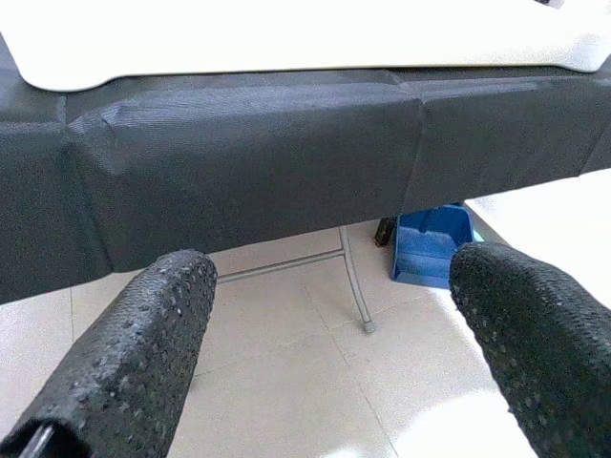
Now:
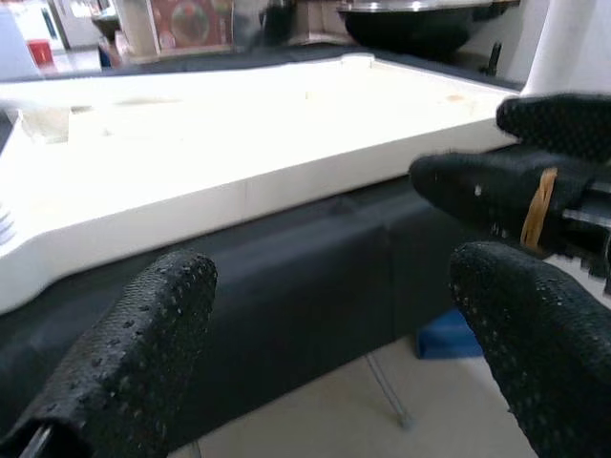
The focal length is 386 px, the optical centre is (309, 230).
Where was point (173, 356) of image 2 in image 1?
on the gripper
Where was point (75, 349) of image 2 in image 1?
on the gripper
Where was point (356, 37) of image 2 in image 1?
out of view
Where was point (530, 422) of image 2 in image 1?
on the gripper
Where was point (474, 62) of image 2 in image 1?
out of view
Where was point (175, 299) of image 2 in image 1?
on the gripper
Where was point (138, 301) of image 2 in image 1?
on the gripper
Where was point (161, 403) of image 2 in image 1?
on the gripper
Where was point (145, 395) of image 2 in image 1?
on the gripper
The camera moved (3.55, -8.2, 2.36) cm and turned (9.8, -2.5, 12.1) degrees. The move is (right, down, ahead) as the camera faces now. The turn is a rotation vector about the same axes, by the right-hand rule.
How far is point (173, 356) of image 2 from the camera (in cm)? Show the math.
Match in image 1: it moves with the camera, so can't triangulate
Depth ≈ 7.2 cm
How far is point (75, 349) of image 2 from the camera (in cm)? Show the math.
Match in image 1: it moves with the camera, so can't triangulate
Depth ≈ 6.0 cm
